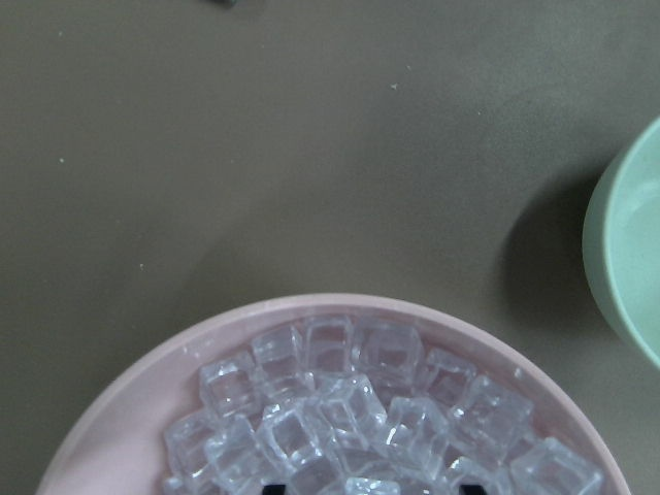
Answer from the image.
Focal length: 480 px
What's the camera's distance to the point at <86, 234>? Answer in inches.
Approximately 9.8 in
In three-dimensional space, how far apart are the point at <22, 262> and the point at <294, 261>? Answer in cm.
Approximately 14.3 cm
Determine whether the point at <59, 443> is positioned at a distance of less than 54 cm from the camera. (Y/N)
Y
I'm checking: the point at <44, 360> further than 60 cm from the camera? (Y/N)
N
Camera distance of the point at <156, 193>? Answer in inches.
Approximately 9.9 in
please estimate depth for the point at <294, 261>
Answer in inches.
Approximately 9.8 in
